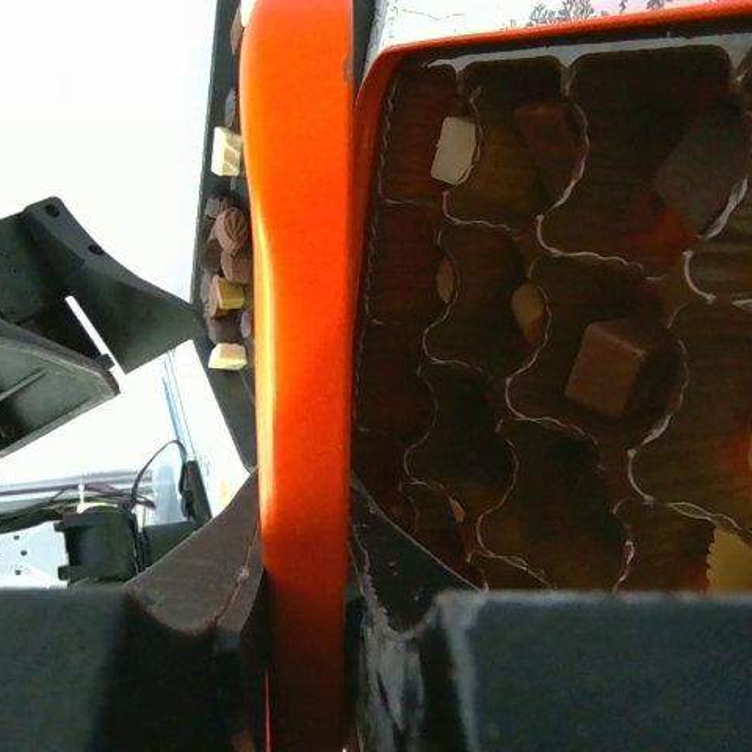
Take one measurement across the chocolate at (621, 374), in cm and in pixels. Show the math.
Actual size: about 2.7 cm
Edges: (608, 417), (640, 317)
Apparent size = sqrt((640 - 608)^2 + (417 - 317)^2) = 105 px
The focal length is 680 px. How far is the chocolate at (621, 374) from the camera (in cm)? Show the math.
Distance from the camera = focal length * actual size / apparent size = 680 * 2.7 / 105 = 17.5 cm
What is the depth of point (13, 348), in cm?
28.7
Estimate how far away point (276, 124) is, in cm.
6.8
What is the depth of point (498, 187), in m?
0.204
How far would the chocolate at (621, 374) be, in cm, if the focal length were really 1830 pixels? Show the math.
Distance from the camera = focal length * actual size / apparent size = 1830 * 2.7 / 105 = 47.1 cm
